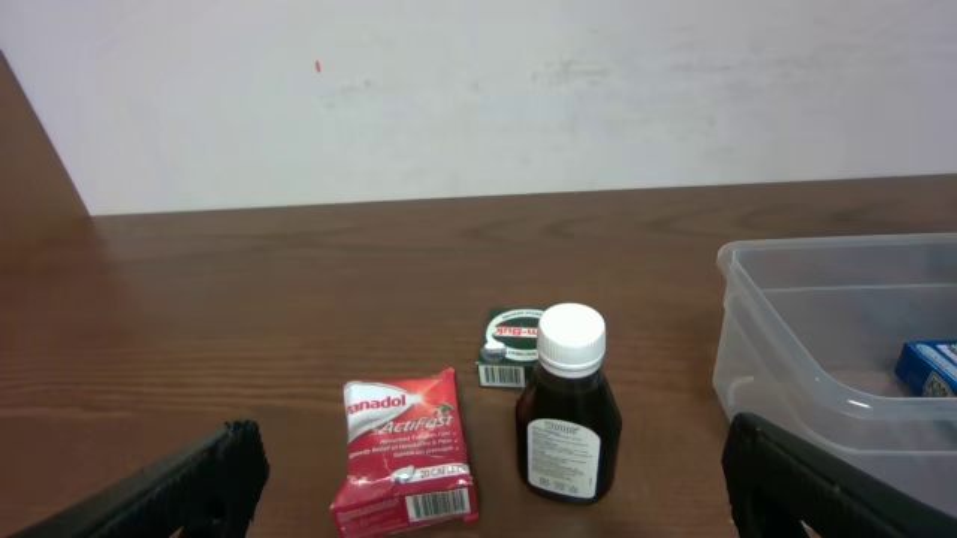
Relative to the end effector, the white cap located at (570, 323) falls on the right.
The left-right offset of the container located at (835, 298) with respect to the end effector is 22.0 cm right.
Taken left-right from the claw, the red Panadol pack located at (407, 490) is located 3.6 cm left.
